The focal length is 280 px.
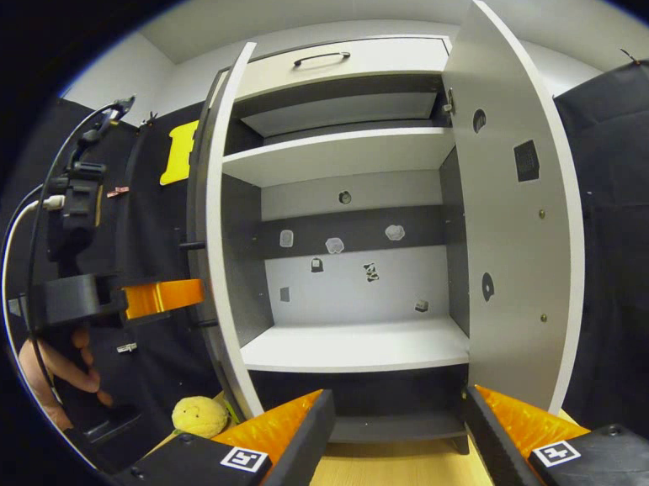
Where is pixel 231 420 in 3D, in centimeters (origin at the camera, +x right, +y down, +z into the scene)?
(-32.5, 57.0, 60.8)

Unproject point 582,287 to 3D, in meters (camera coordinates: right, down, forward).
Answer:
(0.171, 0.029, 0.116)

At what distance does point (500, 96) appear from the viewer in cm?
19.1

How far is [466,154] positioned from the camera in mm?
334

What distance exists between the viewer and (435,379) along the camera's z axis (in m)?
0.577

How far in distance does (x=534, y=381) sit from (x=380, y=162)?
0.565 meters

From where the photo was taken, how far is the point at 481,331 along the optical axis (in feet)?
1.007

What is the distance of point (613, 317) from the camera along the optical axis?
49.0cm

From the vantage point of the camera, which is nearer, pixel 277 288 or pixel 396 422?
pixel 396 422

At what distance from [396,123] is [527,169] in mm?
581

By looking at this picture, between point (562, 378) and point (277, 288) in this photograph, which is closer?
point (562, 378)

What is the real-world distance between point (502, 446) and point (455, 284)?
0.537 m

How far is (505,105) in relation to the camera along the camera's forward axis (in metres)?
0.186

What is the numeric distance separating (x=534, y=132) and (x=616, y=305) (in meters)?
0.951

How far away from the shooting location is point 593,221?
609 millimetres

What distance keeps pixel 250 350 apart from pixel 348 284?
310 millimetres

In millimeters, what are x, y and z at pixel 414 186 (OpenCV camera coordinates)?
(222, -170, 649)

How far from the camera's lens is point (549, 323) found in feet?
0.474

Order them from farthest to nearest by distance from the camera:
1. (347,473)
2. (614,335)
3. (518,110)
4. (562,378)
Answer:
(614,335) > (347,473) > (518,110) > (562,378)

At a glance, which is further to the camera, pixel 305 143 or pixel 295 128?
pixel 295 128

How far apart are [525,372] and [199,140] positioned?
0.643 m

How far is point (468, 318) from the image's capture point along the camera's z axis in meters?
0.446

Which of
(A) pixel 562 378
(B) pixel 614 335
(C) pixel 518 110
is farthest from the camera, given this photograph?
(B) pixel 614 335
